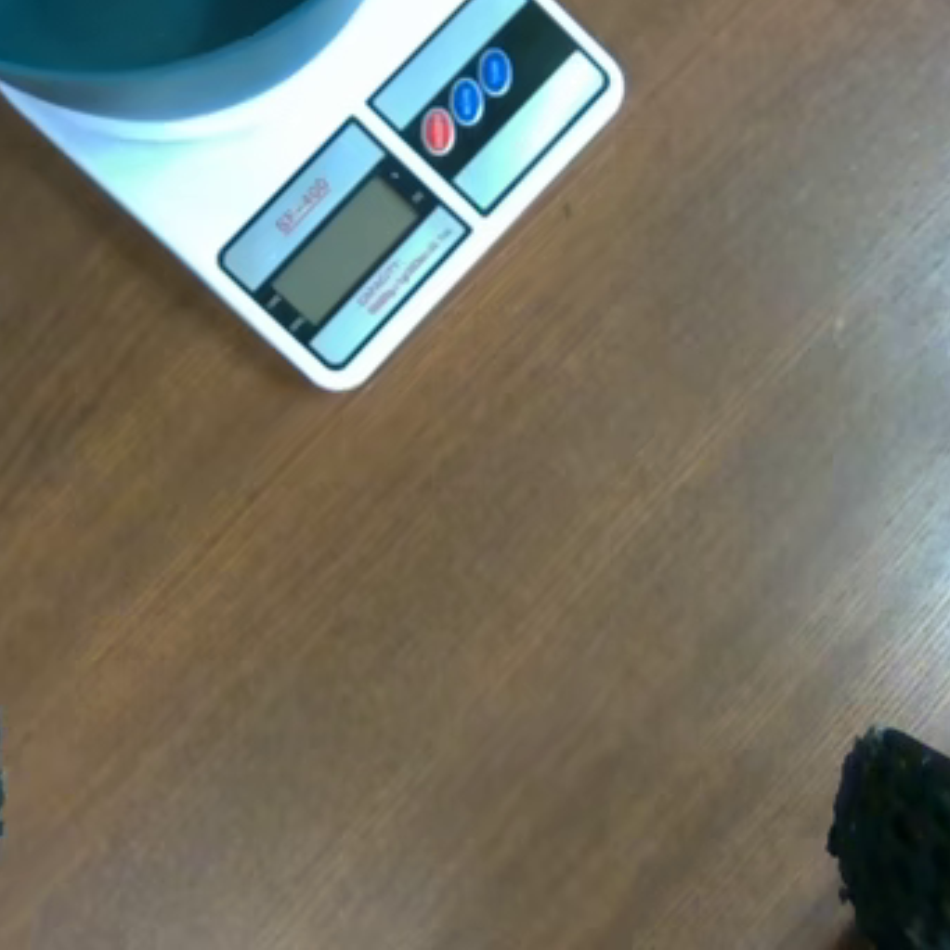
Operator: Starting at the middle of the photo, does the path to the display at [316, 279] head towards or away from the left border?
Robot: towards
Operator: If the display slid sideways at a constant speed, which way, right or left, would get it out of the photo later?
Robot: right
